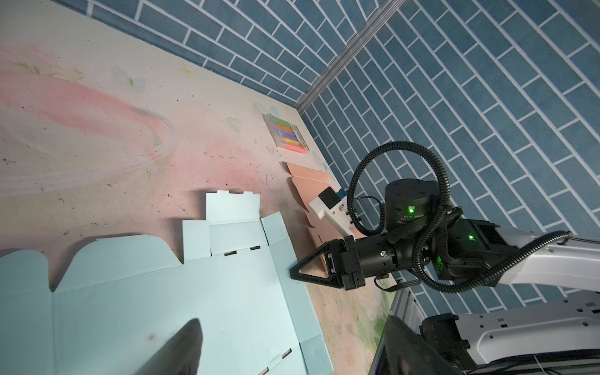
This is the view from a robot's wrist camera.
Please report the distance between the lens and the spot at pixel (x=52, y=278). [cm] approx. 17.9 cm
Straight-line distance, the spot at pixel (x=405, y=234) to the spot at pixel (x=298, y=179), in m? approx. 0.325 m
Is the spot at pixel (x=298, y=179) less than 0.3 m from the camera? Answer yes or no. no
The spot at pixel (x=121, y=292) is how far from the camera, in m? approx. 0.206 m
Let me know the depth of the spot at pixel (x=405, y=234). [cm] approx. 28.1 cm
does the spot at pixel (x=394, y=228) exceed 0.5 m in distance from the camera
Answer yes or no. no
